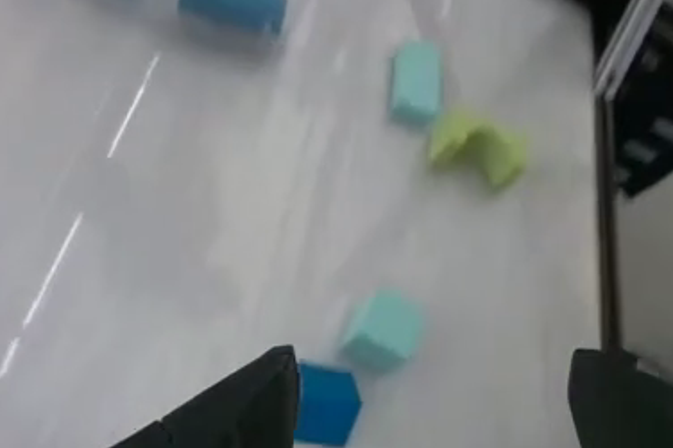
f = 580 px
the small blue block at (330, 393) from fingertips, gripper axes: left 3.7 centimeters, then down 9.5 centimeters, then forward 14.5 centimeters
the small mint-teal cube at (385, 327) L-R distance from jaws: left 1.0 centimeters
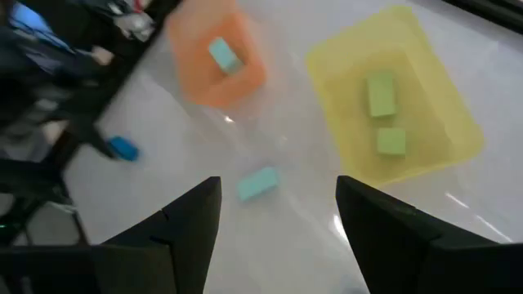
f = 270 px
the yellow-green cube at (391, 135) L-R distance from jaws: right 14.0 centimeters
